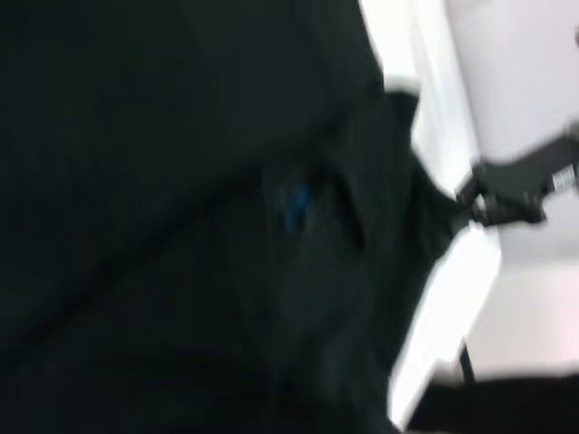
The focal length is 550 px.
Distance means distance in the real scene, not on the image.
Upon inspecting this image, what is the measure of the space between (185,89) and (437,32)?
0.60 m

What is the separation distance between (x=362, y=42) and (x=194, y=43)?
0.817ft

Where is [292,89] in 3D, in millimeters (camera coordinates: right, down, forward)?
(7, -91, 383)

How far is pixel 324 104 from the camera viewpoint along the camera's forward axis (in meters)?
0.42

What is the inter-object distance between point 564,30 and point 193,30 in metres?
0.69

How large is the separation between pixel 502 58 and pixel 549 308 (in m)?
0.51

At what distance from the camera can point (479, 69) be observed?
0.86 metres

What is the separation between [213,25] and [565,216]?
0.83 meters

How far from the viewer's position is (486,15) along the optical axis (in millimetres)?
832

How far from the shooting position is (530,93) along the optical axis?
0.84m

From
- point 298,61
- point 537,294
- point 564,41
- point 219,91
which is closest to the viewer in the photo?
point 219,91

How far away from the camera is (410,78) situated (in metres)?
0.64

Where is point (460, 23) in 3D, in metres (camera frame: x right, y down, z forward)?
(0.272, -0.302, 0.852)

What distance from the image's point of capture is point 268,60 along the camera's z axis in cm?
36.2

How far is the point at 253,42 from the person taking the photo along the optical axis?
1.152ft

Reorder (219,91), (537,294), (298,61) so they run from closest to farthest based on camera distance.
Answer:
(219,91), (298,61), (537,294)

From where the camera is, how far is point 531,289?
106.1cm

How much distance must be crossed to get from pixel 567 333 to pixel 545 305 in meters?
0.07

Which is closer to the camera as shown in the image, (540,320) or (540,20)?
(540,20)

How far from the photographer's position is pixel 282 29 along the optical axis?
38.6 cm

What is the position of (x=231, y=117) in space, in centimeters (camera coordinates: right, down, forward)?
(-3.0, -5.9, 31.7)

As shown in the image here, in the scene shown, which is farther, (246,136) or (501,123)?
(501,123)

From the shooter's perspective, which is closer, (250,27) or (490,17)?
(250,27)
